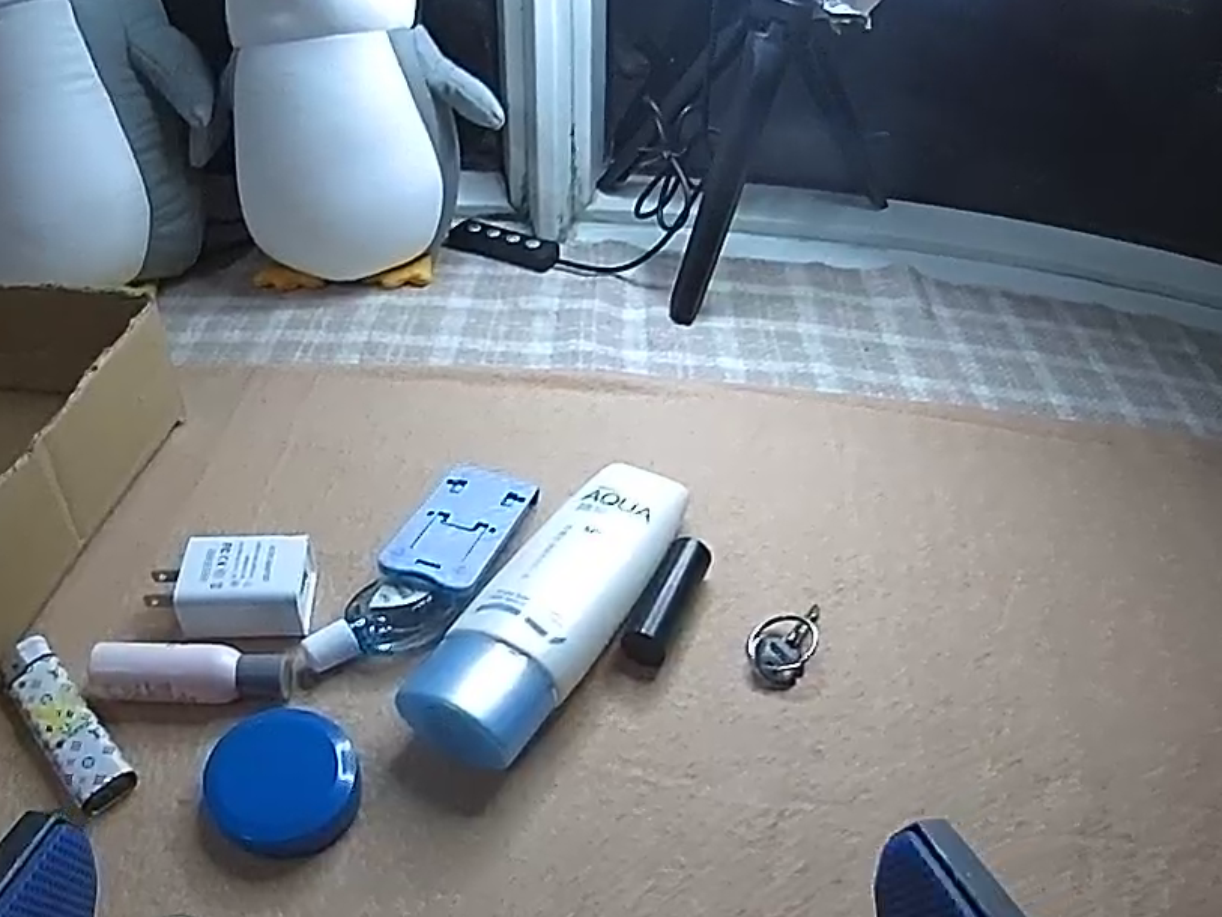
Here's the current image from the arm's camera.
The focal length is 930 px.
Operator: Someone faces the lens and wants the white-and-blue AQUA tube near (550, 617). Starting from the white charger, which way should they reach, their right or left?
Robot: left
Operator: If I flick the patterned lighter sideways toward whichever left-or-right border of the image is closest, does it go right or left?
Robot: left
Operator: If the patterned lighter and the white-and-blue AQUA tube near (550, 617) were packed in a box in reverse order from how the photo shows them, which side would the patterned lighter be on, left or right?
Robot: right
